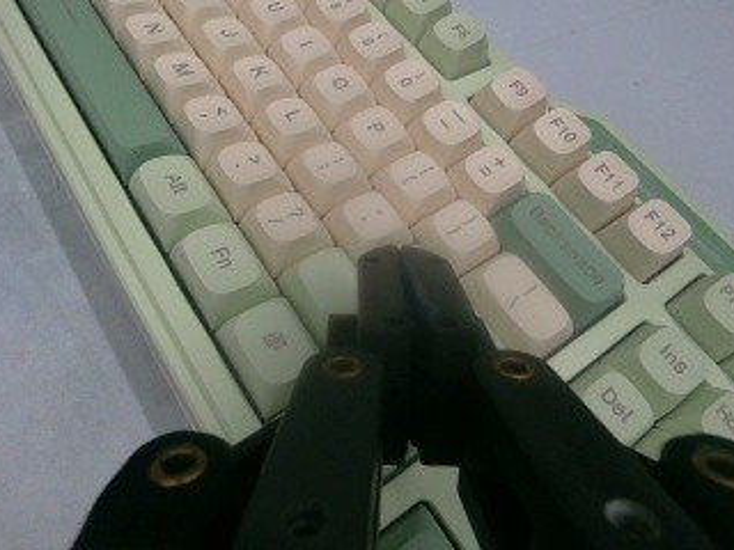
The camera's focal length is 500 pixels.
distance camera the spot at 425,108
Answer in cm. About 14.6 centimeters
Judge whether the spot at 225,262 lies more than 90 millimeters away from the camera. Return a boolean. True
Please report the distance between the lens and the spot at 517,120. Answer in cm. About 14.8 centimeters
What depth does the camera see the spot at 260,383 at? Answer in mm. About 102 millimeters
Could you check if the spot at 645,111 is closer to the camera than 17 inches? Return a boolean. True
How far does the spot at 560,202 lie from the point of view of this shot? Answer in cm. About 14.3 centimeters
